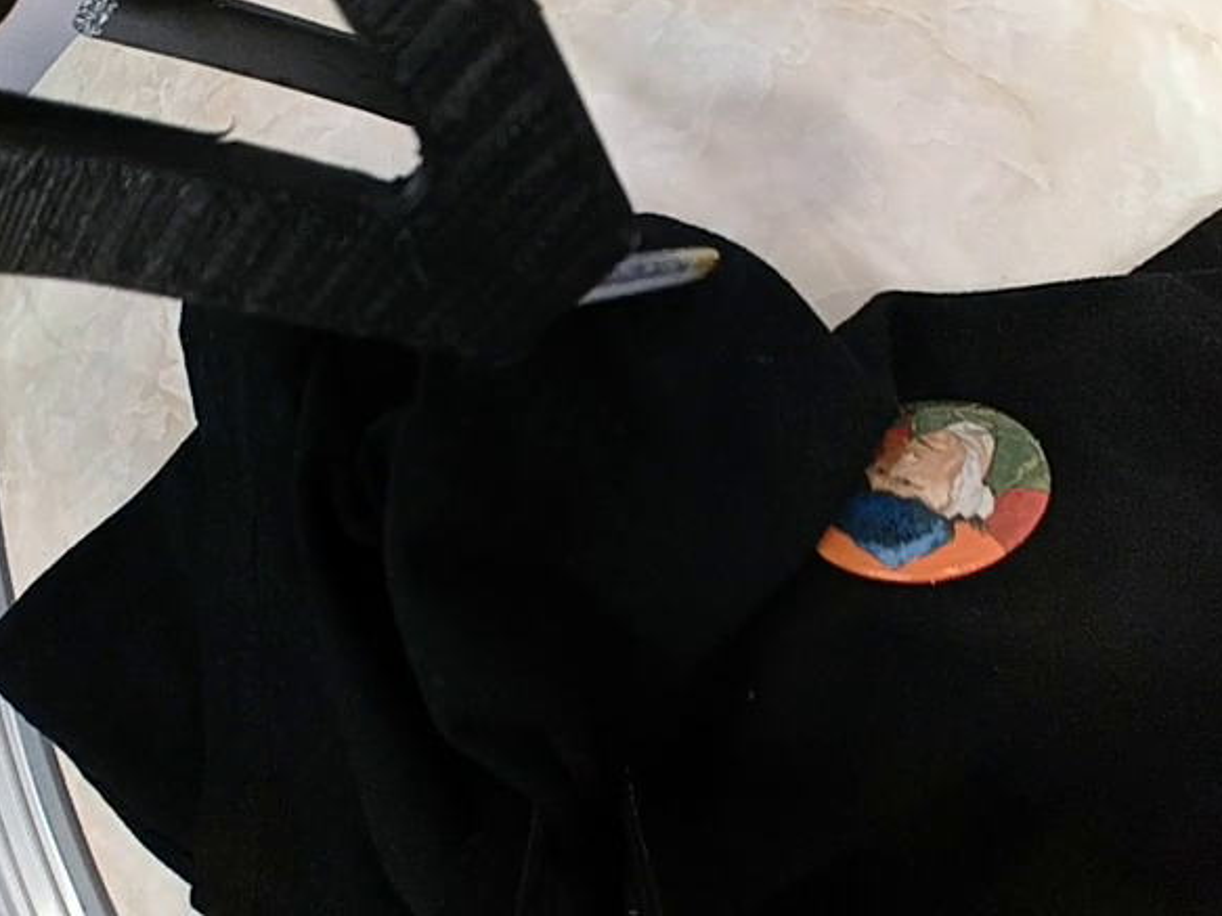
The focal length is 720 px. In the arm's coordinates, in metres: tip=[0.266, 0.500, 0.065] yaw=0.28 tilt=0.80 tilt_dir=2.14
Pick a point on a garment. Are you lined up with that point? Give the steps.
Garment: pixel (499, 642)
Spot straight below the gripper: (640, 739)
Gap right in the image ≈ -0.003 m
Gap up in the image ≈ 0.021 m
Image right, in the arm's axes = (cos(yaw), sin(yaw)) = (cos(0.28), sin(0.28)) = (0.961, 0.276)
Image up, in the arm's axes = (-sin(yaw), cos(yaw)) = (-0.276, 0.961)
Move = gap right × image right + gap up × image up = -0.003 × (0.961, 0.276) + 0.021 × (-0.276, 0.961) = (-0.009, 0.019) m
New position = tip + move = (0.266, 0.500) + (-0.009, 0.019) = (0.257, 0.519) m
Distance to move = √((-0.009)² + 0.019²) = 0.021 m
Lined up (within 0.02 m)? 0.021 ≥ 0.02, so no
